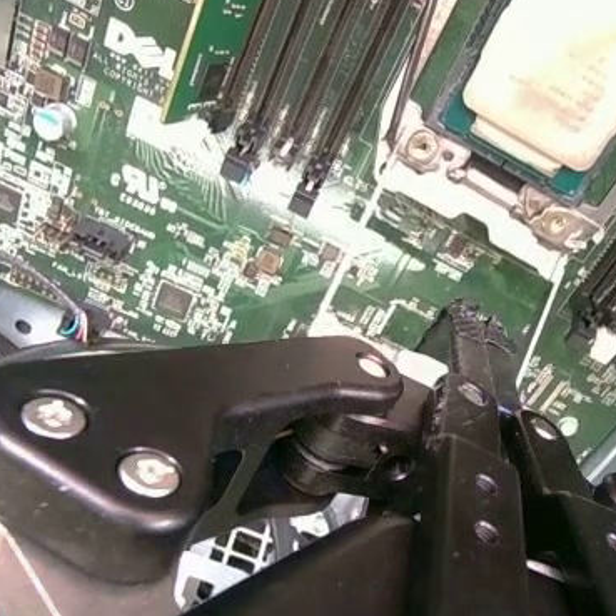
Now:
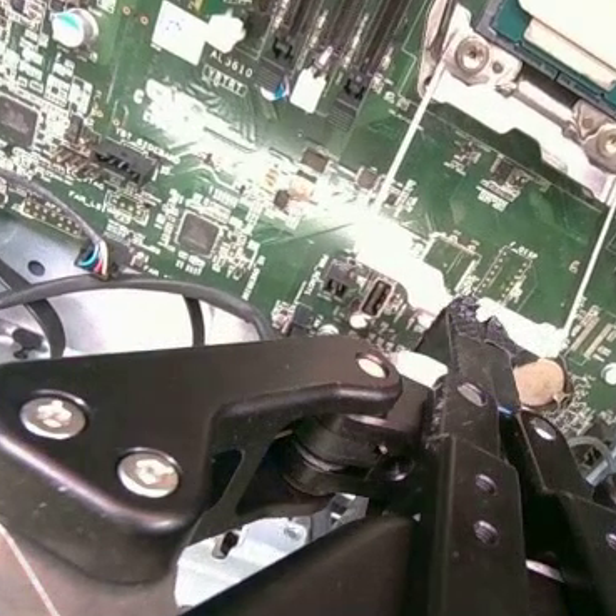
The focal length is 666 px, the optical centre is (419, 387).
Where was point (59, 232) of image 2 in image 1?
[43, 298]
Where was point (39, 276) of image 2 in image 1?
[26, 335]
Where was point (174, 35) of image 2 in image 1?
[146, 127]
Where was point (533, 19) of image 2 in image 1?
[478, 116]
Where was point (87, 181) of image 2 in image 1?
[69, 253]
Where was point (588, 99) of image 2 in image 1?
[533, 183]
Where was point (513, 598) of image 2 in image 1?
on the gripper
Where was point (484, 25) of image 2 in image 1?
[434, 120]
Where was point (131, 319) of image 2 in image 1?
hidden
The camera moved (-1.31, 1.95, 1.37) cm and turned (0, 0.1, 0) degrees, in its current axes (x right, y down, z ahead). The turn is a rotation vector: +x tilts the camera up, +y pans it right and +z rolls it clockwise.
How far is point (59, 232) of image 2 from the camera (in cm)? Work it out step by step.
Match in image 1: (43, 298)
Lens distortion: small
Without the rotation = (43, 298) rotated by (0, -0.1, 0) degrees = (41, 298)
Shift in y = 298 - 232 = 66 px
Pixels from centre = 298 - 387 = -89 px
Depth = (focal length * move down - pixels from centre * move ahead) / shift = (666 * 1.95 - (-89) * 1.37) / 66 = (1298.7 - (-121.93)) / 66 = 1420.63 / 66 = 21.5 cm
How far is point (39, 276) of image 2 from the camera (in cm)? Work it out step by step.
Match in image 1: (26, 335)
Lens distortion: small
Without the rotation = (26, 335) rotated by (0, -0.1, 0) degrees = (24, 335)
Shift in y = 335 - 276 = 59 px
Pixels from centre = 335 - 387 = -52 px
Depth = (focal length * move down - pixels from centre * move ahead) / shift = (666 * 1.95 - (-52) * 1.37) / 59 = (1298.7 - (-71.24)) / 59 = 1369.94 / 59 = 23.2 cm
